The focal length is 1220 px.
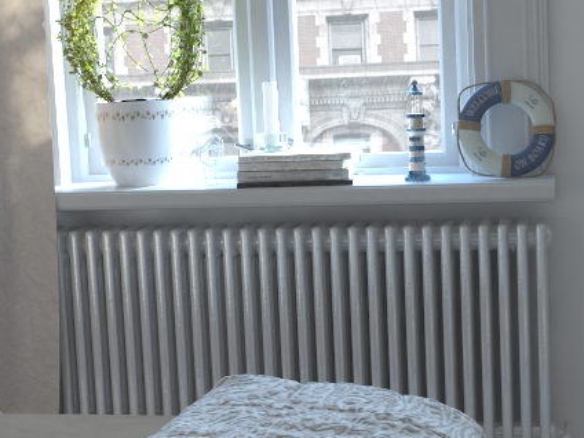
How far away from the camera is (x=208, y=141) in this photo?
317cm

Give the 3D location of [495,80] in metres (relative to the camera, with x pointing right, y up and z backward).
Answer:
(0.48, 0.32, -2.84)

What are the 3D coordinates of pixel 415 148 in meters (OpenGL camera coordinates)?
(0.29, 0.16, -2.82)

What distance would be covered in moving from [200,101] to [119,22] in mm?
296

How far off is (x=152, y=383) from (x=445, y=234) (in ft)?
2.67

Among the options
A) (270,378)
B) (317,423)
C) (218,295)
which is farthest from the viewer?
(218,295)

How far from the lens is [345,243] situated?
9.45ft

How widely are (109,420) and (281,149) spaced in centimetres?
127

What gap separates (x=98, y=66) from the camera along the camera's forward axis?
10.5 feet

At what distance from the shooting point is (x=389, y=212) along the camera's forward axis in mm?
2960

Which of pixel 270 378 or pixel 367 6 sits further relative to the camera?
pixel 367 6

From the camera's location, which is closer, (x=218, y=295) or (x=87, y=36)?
(x=218, y=295)

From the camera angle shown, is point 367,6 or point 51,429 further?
point 367,6

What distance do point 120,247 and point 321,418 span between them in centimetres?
156

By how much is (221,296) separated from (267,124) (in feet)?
1.42

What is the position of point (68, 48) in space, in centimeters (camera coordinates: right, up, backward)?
(-55, 42, -302)

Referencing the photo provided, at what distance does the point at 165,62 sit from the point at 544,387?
1.26m

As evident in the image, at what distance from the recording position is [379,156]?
3050 mm

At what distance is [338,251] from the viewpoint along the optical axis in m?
2.85

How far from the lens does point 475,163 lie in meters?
2.79

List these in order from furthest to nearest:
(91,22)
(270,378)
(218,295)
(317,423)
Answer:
(91,22) → (218,295) → (270,378) → (317,423)

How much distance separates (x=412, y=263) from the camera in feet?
9.24

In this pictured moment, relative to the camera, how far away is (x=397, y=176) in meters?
2.96
